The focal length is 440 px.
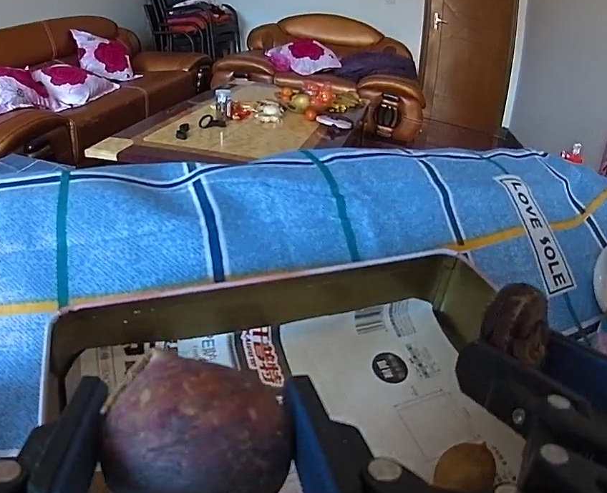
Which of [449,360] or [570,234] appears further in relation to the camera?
[570,234]

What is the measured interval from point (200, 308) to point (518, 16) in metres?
4.437

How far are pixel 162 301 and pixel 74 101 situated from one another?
87.90 inches

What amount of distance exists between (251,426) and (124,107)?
2386 millimetres

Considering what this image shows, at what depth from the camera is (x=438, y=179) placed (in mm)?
287

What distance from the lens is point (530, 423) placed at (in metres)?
0.100

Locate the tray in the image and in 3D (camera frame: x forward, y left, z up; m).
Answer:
(249, 290), at (0.190, 0.023, -0.019)

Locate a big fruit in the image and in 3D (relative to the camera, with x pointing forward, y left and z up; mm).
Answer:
(197, 447), at (83, 21, -42)

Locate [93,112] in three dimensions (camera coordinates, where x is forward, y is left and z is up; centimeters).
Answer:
(193.7, 101.4, 69.2)

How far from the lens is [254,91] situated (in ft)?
6.874

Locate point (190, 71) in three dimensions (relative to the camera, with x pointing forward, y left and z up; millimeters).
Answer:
(2907, 753, 1276)

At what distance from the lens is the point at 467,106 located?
390.2 cm

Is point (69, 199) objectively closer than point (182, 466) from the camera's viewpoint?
No

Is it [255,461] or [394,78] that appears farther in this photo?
[394,78]

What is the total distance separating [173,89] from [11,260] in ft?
9.121

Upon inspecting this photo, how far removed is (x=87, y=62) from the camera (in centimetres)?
236.5

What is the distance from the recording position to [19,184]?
0.682 ft

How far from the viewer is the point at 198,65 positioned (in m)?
3.046

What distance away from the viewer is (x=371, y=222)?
25.9 centimetres
